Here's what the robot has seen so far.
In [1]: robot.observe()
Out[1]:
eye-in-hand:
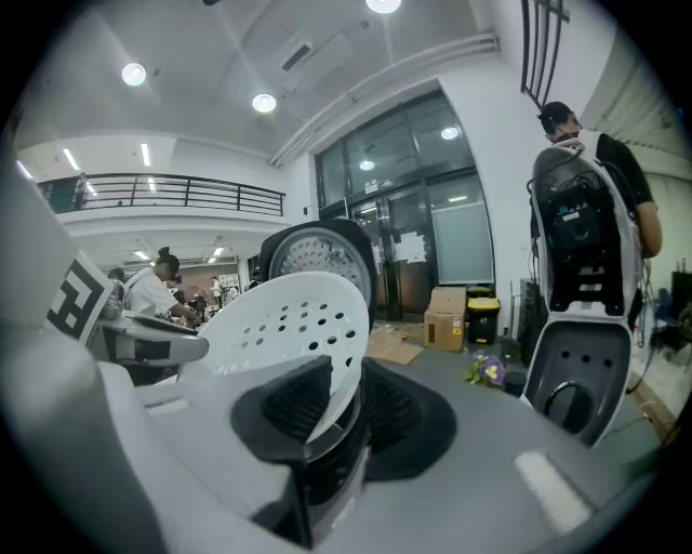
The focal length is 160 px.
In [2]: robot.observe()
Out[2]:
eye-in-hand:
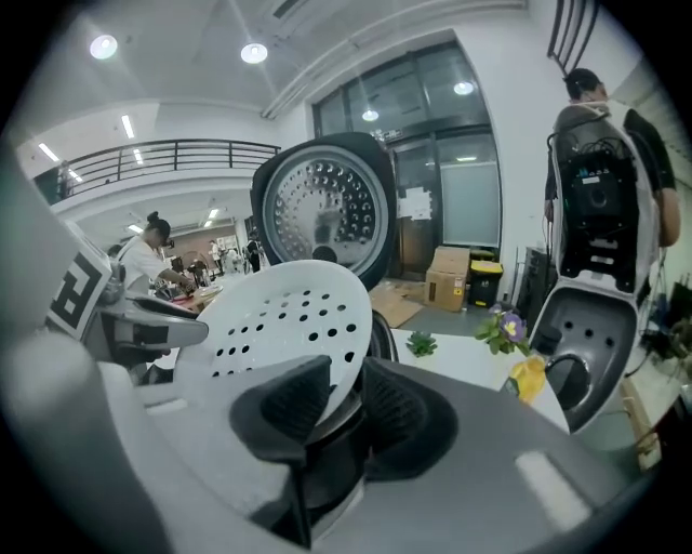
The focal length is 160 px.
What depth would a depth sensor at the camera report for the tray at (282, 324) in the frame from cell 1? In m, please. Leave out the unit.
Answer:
0.22
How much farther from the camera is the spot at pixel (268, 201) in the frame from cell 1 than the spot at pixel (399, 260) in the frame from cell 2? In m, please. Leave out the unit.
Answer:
1.11
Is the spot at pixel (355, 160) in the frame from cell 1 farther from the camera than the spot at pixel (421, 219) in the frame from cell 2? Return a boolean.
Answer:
true
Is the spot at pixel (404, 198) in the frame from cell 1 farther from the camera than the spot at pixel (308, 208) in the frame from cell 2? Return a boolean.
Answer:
true
